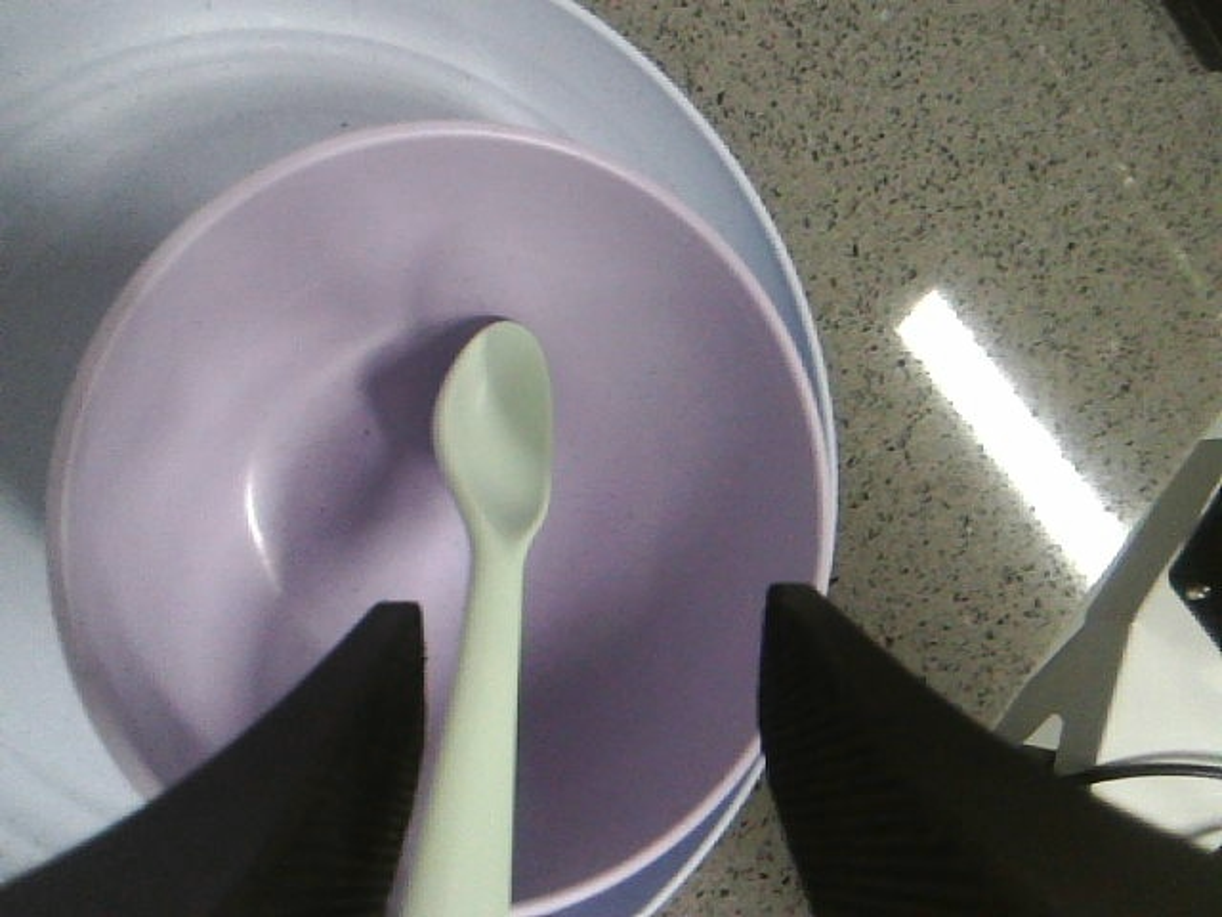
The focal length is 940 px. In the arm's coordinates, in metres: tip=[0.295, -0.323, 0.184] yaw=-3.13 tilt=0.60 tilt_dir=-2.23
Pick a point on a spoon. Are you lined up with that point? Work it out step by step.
Spoon: at (493, 402)
Going straight down, the gripper lands at: (478, 600)
Gap right in the picture ≈ 0.013 m
Gap up in the picture ≈ 0.039 m
Picture right, in the arm's axes = (cos(yaw), sin(yaw)) = (cos(-3.13), sin(-3.13)) = (-1.000, -0.012)
Picture up, in the arm's axes = (-sin(yaw), cos(yaw)) = (0.012, -1.000)
Move = gap right · picture right + gap up · picture up = 0.013 · (-1.000, -0.012) + 0.039 · (0.012, -1.000) = (-0.013, -0.039) m
Target = tip + move = (0.295, -0.323) + (-0.013, -0.039) = (0.282, -0.362) m
Length of the move = √((-0.013)² + (-0.039)²) = 0.041 m
Lined up (within 0.02 m)? 0.041 ≥ 0.02, so no
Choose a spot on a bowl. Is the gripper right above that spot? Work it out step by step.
Bowl: at (249, 491)
Going straight down, the gripper lands at: (478, 600)
Gap right in the picture ≈ -0.036 m
Gap up in the picture ≈ 0.018 m
Picture right, in the arm's axes = (cos(yaw), sin(yaw)) = (cos(-3.13), sin(-3.13)) = (-1.000, -0.012)
Picture up, in the arm's axes = (-sin(yaw), cos(yaw)) = (0.012, -1.000)
Move = gap right · picture right + gap up · picture up = -0.036 · (-1.000, -0.012) + 0.018 · (0.012, -1.000) = (0.036, -0.018) m
Target = tip + move = (0.295, -0.323) + (0.036, -0.018) = (0.331, -0.341) m
Length of the move = √(0.036² + (-0.018)²) = 0.040 m
Lined up (within 0.02 m)? 0.040 ≥ 0.02, so no
